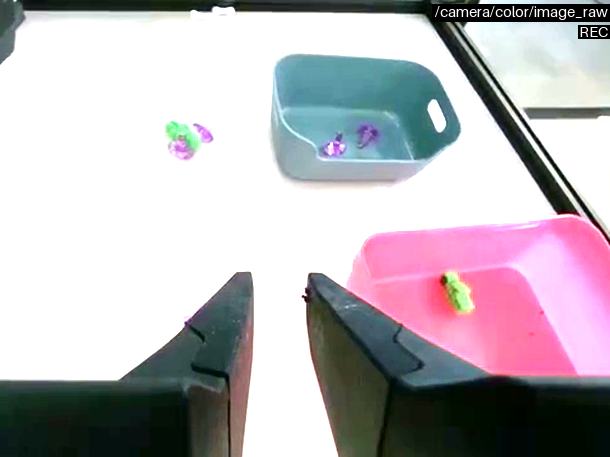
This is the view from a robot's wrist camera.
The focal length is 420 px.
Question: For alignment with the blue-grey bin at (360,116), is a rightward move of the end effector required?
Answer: yes

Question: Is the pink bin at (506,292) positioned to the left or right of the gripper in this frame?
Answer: right

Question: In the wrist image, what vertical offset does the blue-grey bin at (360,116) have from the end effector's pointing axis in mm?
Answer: 14 up

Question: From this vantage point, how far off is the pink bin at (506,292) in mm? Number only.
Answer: 329

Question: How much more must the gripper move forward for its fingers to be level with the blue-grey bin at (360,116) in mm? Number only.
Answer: 324

